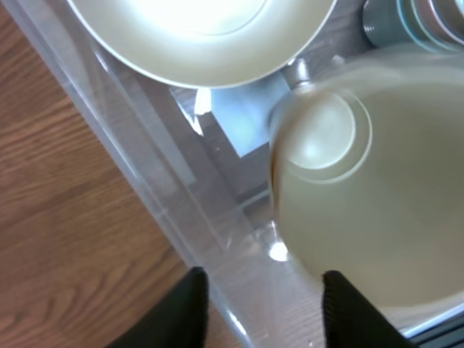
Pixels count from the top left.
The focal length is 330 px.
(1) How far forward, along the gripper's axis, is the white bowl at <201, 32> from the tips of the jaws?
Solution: Around 20.1 centimeters.
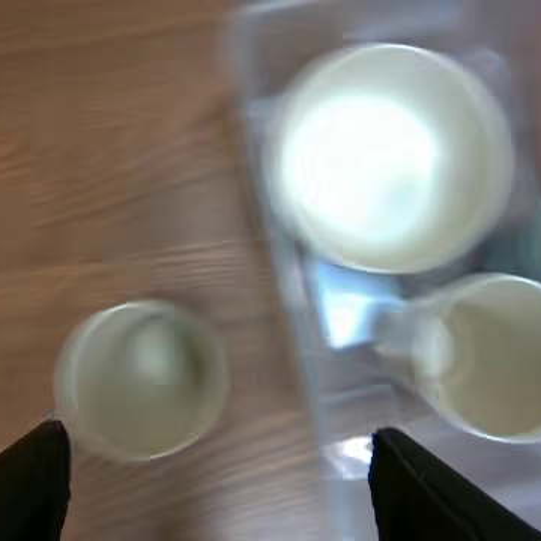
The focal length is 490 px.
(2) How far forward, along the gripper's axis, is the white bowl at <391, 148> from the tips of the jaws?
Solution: Around 35.3 centimeters.
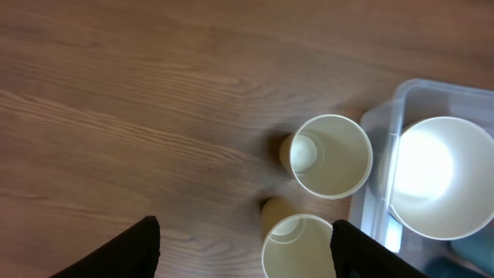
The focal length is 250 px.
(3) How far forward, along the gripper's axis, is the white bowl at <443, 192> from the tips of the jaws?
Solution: Around 25.2 centimeters.
